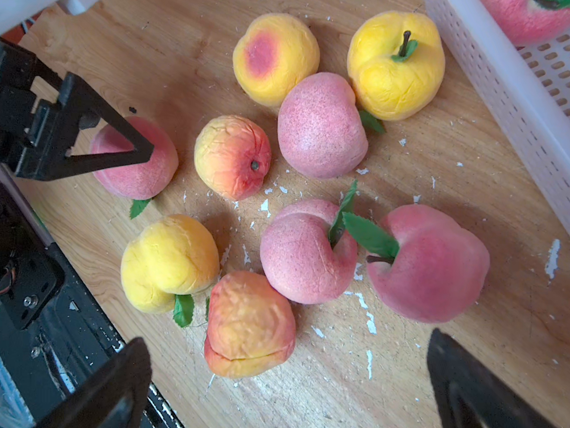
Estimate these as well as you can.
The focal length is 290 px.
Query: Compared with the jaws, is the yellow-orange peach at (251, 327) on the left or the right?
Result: Left
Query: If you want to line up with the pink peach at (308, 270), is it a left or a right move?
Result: Right
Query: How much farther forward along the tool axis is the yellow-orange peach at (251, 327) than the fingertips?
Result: 8cm
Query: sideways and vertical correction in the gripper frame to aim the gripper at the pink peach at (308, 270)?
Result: Right 1cm / down 5cm
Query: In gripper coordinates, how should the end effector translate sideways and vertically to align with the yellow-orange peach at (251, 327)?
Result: Left 3cm / down 9cm
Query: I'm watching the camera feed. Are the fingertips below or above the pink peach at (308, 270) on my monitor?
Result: Below
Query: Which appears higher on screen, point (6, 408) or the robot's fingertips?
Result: The robot's fingertips
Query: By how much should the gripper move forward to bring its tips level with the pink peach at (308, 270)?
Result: 9cm
